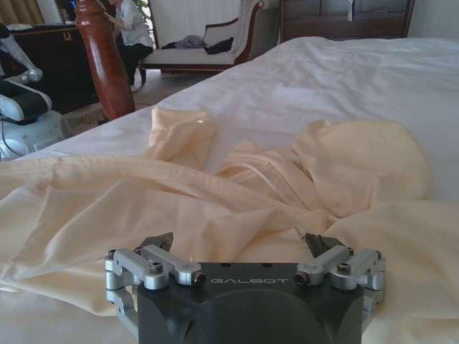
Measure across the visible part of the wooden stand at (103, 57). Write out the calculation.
Real span ≈ 8.5 cm
Edges: (89, 62), (118, 53)
Span in the image = √((118 - 89)² + (62 - 53)²) = 30 px
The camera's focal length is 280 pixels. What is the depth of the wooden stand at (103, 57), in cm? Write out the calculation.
Depth = focal length × real span / span in the image = 280 × 8.5 / 30 = 79.3 cm
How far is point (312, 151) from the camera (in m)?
0.399
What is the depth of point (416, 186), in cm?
27.8
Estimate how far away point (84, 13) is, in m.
0.715
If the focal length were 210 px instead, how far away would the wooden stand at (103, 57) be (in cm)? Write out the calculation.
Depth = focal length × real span / span in the image = 210 × 8.5 / 30 = 59.5 cm
